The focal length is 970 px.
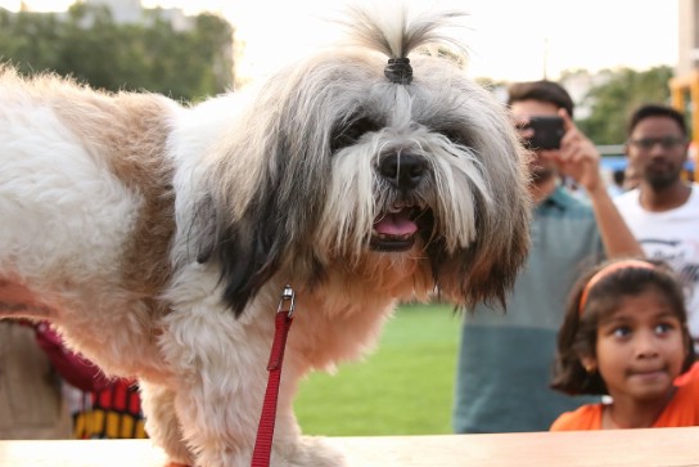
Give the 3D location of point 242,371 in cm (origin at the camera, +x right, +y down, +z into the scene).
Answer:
(-22, 29, 208)

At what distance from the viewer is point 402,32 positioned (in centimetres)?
207

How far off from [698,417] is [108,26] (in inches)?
978

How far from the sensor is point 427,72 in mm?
2060

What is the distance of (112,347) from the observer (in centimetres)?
218

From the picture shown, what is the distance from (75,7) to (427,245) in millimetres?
25558

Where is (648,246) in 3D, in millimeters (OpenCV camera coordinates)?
(1588, 67, 5092)

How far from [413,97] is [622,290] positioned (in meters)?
1.46

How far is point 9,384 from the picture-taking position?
397 cm

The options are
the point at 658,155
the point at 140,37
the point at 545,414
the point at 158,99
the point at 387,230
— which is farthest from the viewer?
the point at 140,37

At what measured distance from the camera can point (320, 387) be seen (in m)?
10.7

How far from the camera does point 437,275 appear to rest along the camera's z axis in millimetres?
2079

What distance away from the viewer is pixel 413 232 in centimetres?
195

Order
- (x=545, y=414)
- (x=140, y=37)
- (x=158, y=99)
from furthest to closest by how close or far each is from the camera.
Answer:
(x=140, y=37) → (x=545, y=414) → (x=158, y=99)

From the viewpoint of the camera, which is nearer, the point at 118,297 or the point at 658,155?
the point at 118,297

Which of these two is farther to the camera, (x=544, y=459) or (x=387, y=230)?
(x=544, y=459)

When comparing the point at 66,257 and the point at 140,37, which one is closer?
the point at 66,257

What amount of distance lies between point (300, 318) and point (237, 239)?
0.87 ft

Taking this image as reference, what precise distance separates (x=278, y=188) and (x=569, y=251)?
2690 millimetres

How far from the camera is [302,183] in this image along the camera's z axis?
1935mm

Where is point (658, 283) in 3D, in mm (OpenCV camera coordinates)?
(1013, 163, 3141)

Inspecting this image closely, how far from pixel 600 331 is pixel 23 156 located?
192cm

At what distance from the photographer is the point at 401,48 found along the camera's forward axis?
208 centimetres
